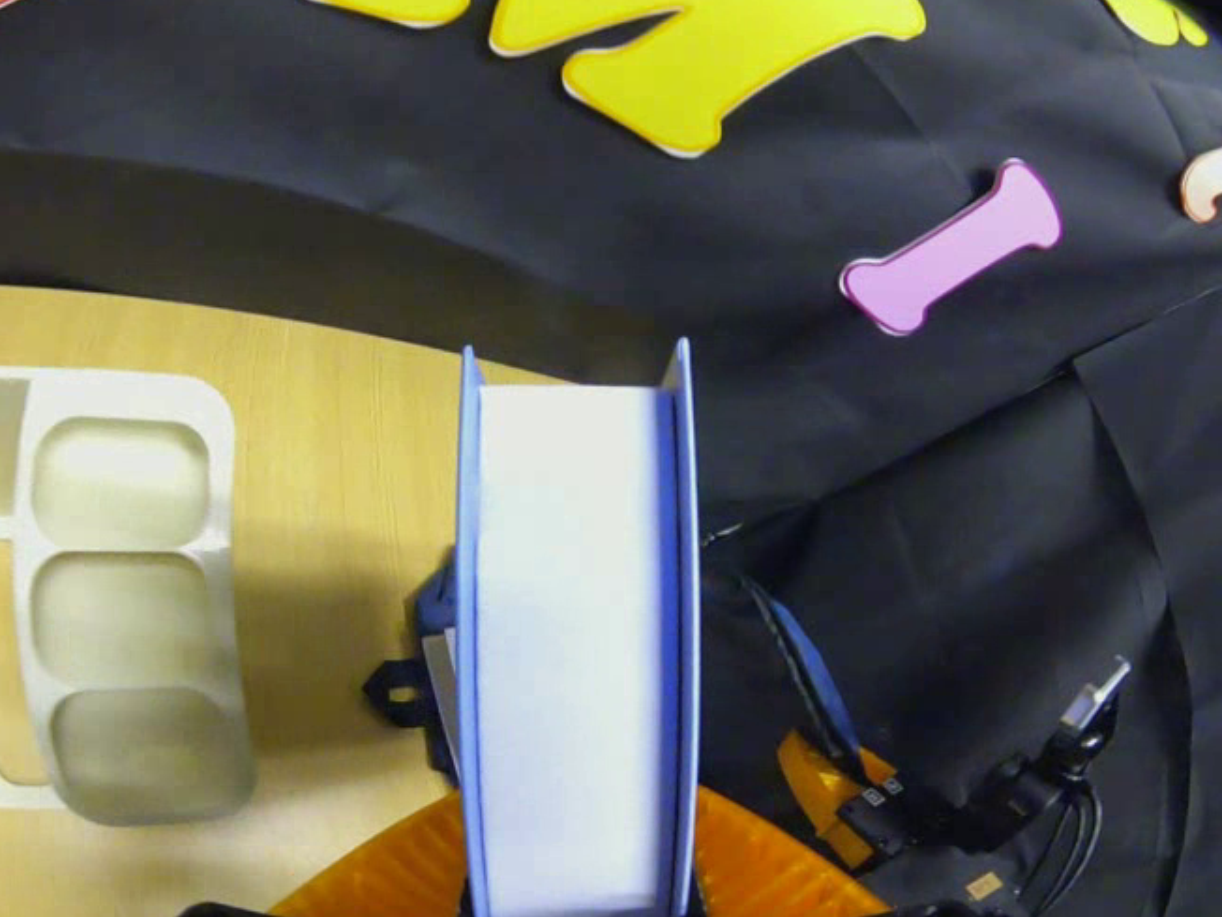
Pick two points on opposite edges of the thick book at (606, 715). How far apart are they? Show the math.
True size ≈ 4.3 cm
Opposite edges: (451, 718), (697, 714)
Size in pixels = √((697 − 451)² + (718 − 714)²) = 246 px
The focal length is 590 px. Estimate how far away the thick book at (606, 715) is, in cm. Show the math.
Depth = focal length × true size ÷ size in pixels = 590 × 4.3 ÷ 246 = 10.3 cm
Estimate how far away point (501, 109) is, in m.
0.309
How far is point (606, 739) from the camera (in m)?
0.101
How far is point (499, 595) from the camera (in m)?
0.103
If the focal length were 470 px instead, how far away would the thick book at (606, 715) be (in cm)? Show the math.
Depth = focal length × true size ÷ size in pixels = 470 × 4.3 ÷ 246 = 8.2 cm
